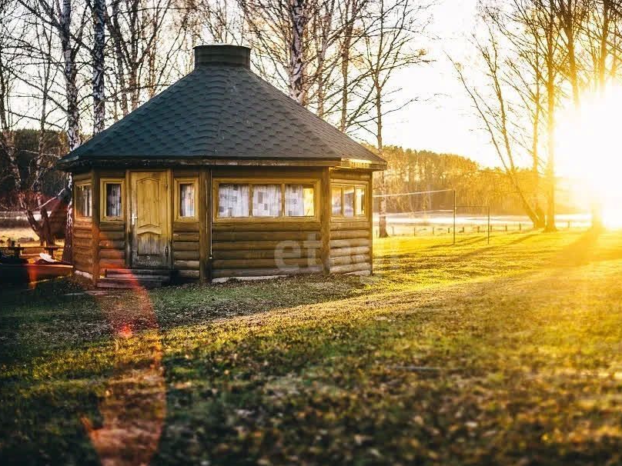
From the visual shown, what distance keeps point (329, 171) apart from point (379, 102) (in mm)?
13030

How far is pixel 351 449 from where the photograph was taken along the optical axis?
17.1 ft

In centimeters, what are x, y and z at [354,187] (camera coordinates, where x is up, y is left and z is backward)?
(125, -119, -1809)

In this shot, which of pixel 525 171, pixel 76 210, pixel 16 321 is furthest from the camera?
pixel 525 171

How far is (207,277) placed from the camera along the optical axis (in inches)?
644

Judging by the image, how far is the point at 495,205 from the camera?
73043mm

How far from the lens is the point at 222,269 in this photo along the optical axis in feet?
54.0

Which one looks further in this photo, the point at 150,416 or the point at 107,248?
the point at 107,248

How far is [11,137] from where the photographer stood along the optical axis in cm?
2798

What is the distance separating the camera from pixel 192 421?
602cm

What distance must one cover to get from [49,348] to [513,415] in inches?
261

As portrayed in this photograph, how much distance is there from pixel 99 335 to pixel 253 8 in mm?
15416

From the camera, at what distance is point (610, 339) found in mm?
7815

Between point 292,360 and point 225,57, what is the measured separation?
13.9 m

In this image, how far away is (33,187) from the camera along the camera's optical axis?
2676 cm

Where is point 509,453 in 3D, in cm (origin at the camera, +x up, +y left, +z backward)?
(-166, -149, -495)

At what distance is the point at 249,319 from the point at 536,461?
22.4 ft

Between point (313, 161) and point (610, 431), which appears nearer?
point (610, 431)

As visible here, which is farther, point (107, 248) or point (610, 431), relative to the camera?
point (107, 248)

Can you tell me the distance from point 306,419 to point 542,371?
2.51m

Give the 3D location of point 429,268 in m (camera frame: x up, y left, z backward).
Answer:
(-1.09, -3.59, -20.09)

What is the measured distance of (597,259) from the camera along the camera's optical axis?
19.5 metres

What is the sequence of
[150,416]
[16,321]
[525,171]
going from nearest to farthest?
[150,416], [16,321], [525,171]
